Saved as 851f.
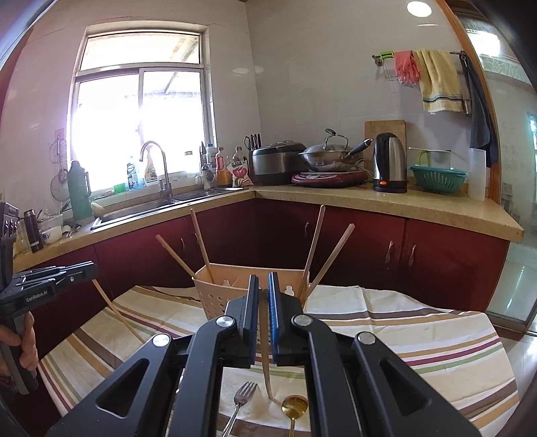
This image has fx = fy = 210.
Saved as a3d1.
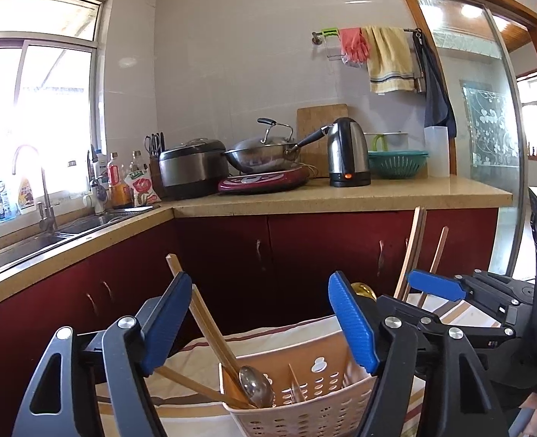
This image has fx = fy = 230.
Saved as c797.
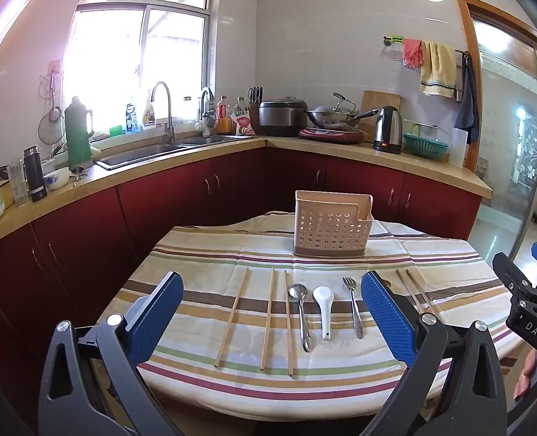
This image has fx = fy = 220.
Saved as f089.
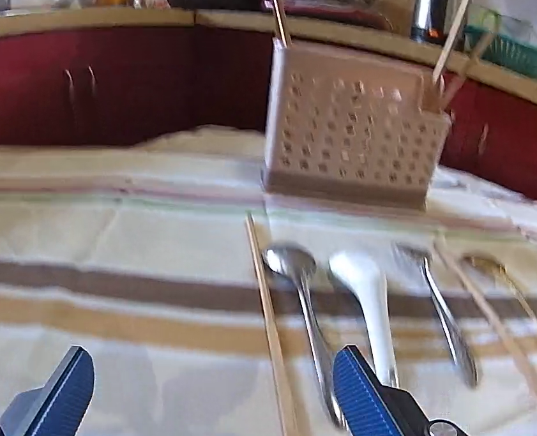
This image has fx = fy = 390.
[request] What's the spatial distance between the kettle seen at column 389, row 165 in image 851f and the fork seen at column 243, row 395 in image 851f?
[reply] It's about 81.0 cm.
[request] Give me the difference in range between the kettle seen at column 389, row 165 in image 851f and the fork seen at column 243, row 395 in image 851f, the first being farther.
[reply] It's 39.2 cm deeper.
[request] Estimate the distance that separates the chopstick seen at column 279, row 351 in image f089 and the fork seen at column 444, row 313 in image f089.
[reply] 13.1 cm or so.
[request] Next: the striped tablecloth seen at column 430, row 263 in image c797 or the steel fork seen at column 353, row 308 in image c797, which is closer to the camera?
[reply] That's the steel fork.
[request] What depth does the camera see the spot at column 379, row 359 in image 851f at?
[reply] The spot at column 379, row 359 in image 851f sits about 5.3 cm away.
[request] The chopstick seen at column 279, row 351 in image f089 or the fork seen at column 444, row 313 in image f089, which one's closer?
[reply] Should be the chopstick.
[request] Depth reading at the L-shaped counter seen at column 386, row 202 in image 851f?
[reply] That's 53.9 cm.
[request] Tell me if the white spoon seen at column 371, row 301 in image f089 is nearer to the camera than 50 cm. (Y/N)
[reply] Y
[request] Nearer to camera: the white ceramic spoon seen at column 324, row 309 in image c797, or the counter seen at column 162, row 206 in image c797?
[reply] Pretty sure it's the white ceramic spoon.
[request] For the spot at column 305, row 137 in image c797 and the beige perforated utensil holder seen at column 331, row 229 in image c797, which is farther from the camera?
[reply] The spot at column 305, row 137 in image c797 is further.
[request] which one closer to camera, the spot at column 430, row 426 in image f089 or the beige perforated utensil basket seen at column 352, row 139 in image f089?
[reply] The spot at column 430, row 426 in image f089, it seems.
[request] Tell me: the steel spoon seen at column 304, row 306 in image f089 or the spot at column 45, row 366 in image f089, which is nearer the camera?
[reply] The nearer one is the spot at column 45, row 366 in image f089.
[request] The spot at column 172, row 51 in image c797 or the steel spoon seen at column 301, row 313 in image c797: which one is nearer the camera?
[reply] The steel spoon seen at column 301, row 313 in image c797 is closer to the camera.
